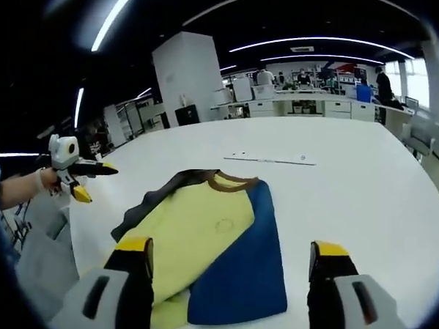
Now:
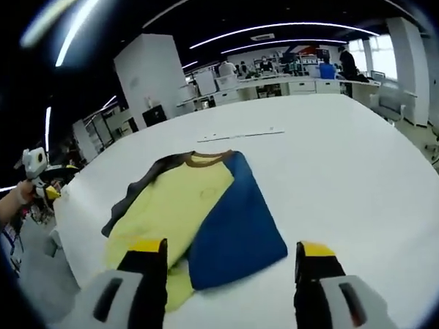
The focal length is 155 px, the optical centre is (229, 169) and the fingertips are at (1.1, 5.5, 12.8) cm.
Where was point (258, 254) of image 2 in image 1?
[259, 305]
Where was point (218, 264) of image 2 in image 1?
[217, 307]
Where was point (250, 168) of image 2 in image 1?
[273, 206]
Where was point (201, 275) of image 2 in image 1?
[200, 311]
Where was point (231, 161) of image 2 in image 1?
[255, 192]
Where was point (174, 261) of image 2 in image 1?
[177, 290]
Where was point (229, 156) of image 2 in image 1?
[253, 185]
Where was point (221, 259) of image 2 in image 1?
[222, 303]
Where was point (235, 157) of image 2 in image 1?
[260, 187]
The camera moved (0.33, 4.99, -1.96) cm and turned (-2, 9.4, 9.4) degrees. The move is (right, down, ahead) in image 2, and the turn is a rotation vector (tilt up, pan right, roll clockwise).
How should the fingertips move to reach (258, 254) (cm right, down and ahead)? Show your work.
Same point in image 1: (259, 305)
Lens distortion: too large to triangulate
Estimated depth ≈ 15.5 cm
Right of the camera ≈ 3.4 cm
Down from the camera ≈ 9.6 cm
From the fingertips = (right, down, depth) − fingertips = (3.4, 9.6, 15.5) − (1.1, 5.5, 12.8) = (2.3, 4.1, 2.7) cm
Between the fingers? no
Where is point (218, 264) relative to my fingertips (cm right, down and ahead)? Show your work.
Same point in image 1: (217, 307)
Lens distortion: too large to triangulate
Estimated depth ≈ 14.8 cm
Right of the camera ≈ -1.3 cm
Down from the camera ≈ 10.5 cm
From the fingertips = (right, down, depth) − fingertips = (-1.3, 10.5, 14.8) − (1.1, 5.5, 12.8) = (-2.4, 5.0, 2.0) cm
Between the fingers? no
